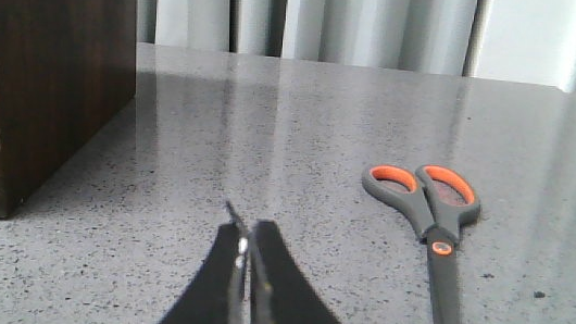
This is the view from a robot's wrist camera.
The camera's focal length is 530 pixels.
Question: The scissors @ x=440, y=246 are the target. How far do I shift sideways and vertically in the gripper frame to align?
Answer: right 4.4 inches, then down 4.3 inches

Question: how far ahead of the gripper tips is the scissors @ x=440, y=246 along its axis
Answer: approximately 6.4 inches

